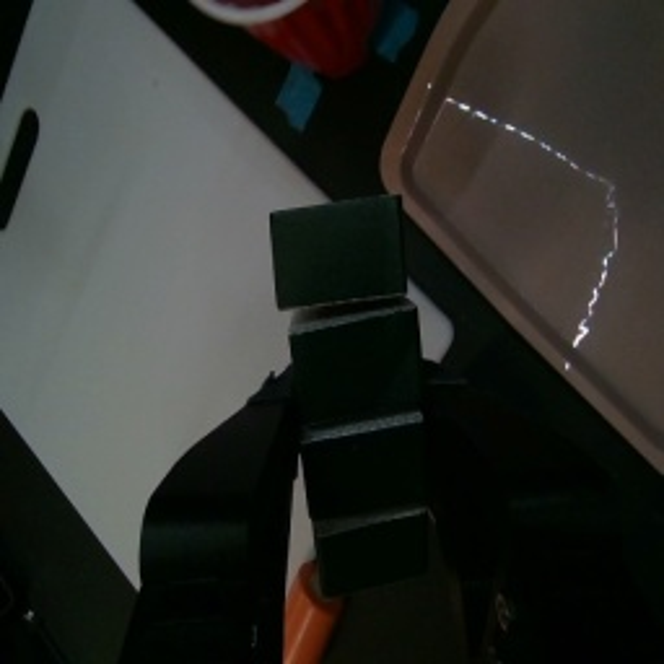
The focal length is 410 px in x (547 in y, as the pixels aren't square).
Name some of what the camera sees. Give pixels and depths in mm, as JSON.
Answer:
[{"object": "white cutting board", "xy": [130, 263], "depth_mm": 317}, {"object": "pink plate", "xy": [533, 247], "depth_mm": 233}, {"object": "dark green sushi roll", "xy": [346, 335], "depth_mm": 108}]

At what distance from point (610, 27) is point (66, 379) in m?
0.426

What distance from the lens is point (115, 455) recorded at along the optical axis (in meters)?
0.329

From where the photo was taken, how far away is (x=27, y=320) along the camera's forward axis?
0.352 m

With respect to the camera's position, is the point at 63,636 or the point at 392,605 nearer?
the point at 392,605

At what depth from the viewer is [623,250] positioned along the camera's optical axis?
220 mm

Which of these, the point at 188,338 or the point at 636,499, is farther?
the point at 188,338

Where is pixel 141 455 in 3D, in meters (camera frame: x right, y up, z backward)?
(-0.154, -0.073, -0.322)

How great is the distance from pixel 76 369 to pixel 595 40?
1.326ft

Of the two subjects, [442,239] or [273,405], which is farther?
[442,239]

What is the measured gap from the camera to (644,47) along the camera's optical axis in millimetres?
213

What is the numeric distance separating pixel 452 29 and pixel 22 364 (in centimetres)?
39.8

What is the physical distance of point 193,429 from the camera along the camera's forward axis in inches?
12.07

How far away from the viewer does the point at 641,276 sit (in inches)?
8.56

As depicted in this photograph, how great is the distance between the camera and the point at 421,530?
0.375 ft

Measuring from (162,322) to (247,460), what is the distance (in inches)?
10.03

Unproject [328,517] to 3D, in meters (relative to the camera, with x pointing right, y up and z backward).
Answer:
(-0.002, -0.039, -0.113)

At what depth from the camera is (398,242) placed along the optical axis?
109 millimetres
